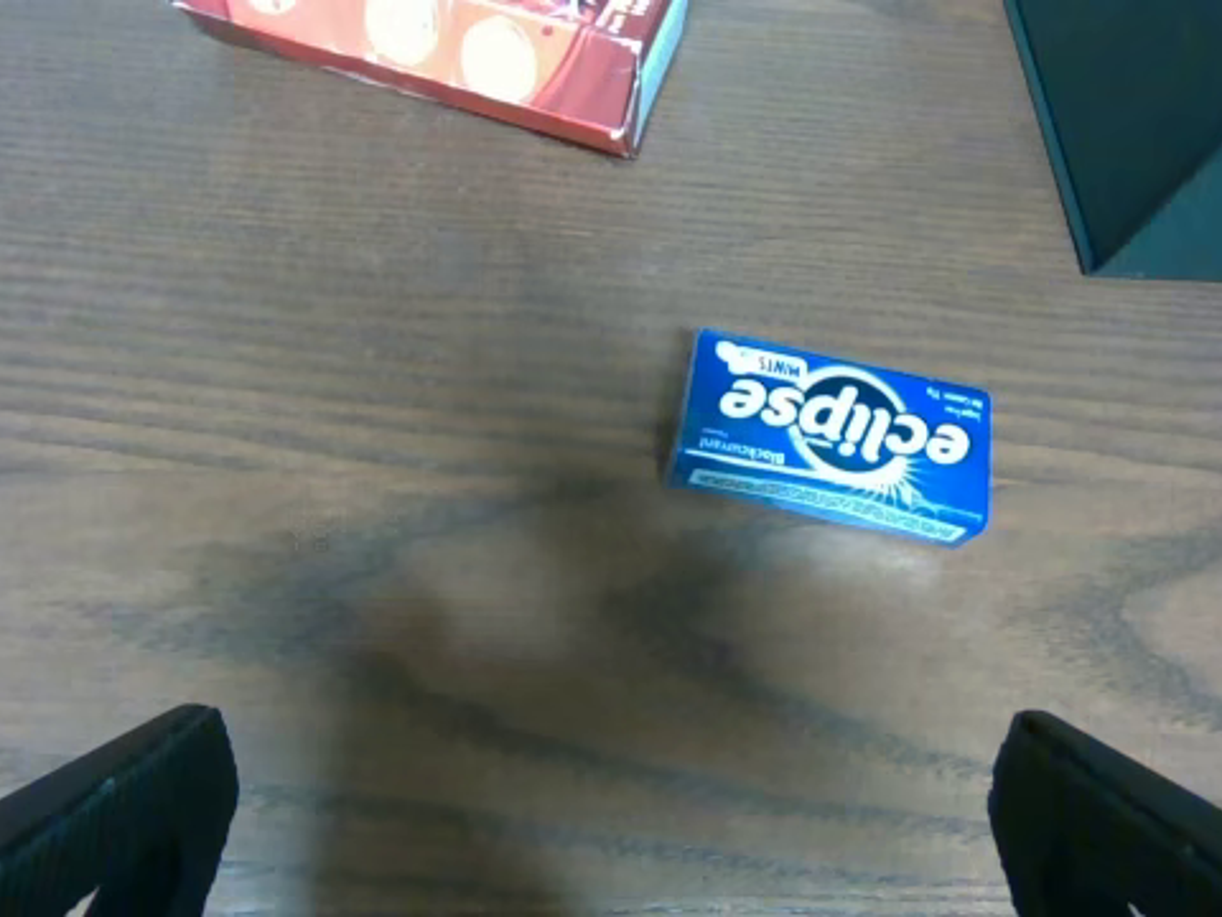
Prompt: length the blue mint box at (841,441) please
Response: roughly 0.075m

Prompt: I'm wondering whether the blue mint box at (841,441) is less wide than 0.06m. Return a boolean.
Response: true

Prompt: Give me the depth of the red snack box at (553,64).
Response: roughly 0.227m

